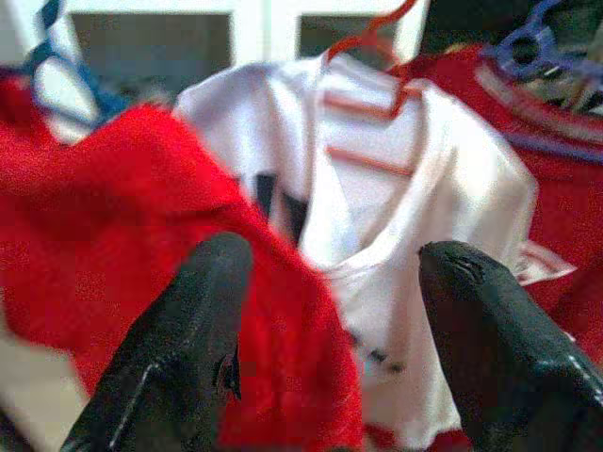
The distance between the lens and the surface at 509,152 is 36cm.
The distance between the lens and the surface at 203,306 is 7cm.
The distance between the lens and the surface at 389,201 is 34cm.
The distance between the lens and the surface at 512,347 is 6cm.
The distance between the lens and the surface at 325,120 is 33cm.
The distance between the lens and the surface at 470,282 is 8cm.
